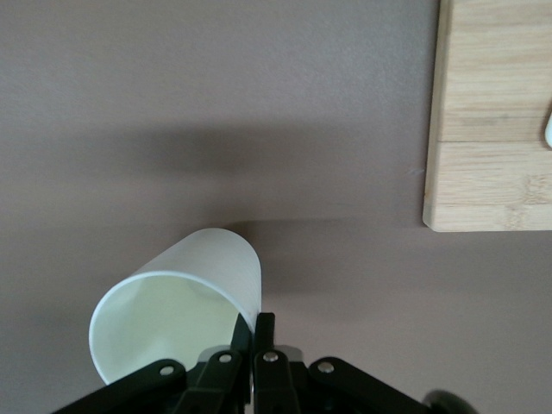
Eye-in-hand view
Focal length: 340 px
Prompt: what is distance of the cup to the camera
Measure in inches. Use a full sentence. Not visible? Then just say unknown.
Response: The distance from the camera to the cup comes out to 8.2 in.

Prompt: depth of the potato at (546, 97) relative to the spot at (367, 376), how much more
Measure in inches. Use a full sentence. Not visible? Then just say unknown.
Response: unknown

